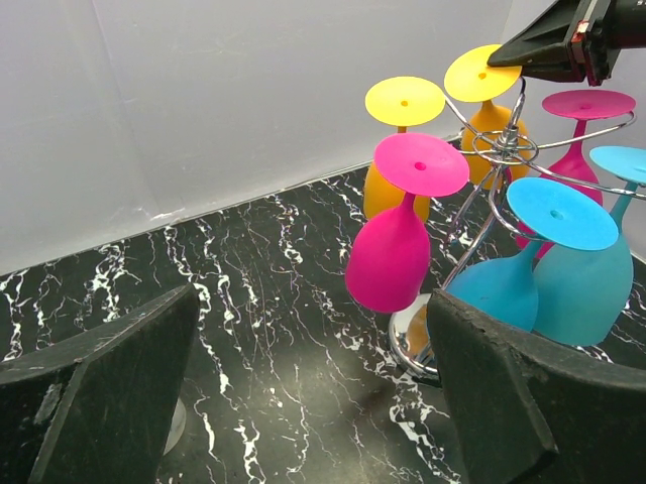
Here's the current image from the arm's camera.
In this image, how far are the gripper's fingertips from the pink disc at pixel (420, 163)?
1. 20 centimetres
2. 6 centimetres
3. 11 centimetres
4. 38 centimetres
1. 20 centimetres
